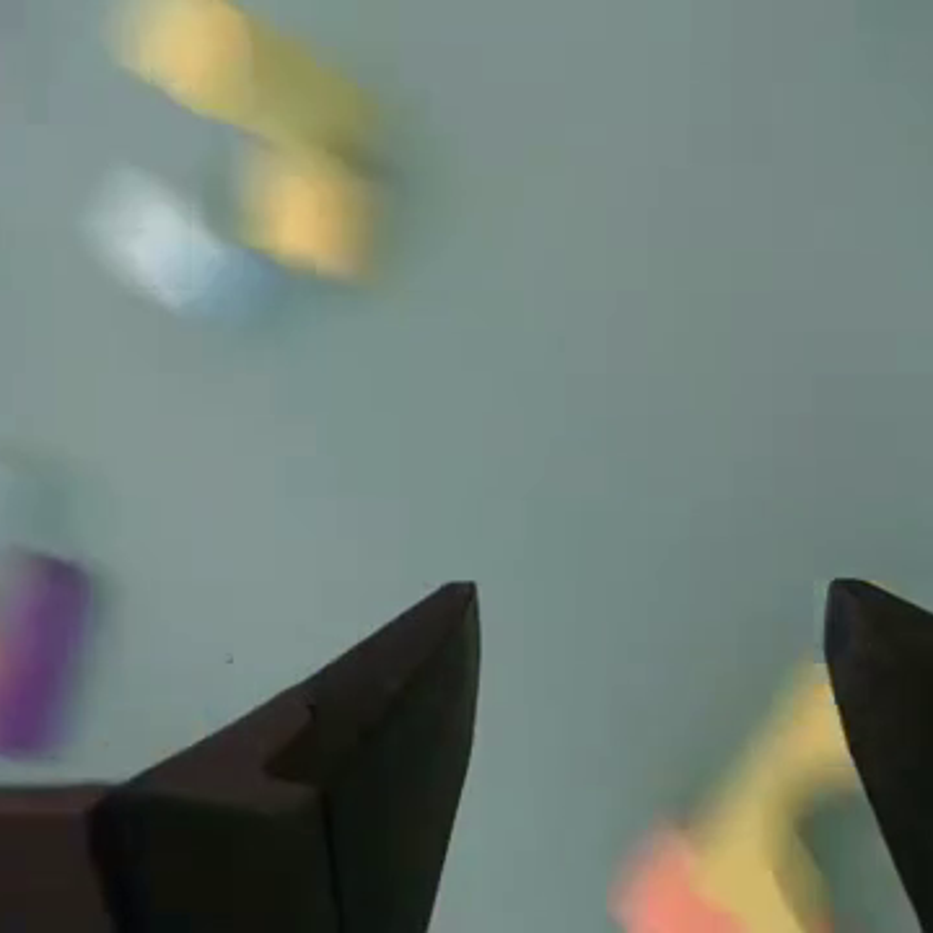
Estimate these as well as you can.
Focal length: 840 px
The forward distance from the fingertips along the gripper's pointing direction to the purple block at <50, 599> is 17.2 cm.
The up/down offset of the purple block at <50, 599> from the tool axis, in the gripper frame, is 9.5 cm down.
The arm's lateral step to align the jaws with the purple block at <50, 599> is 20.0 cm left.
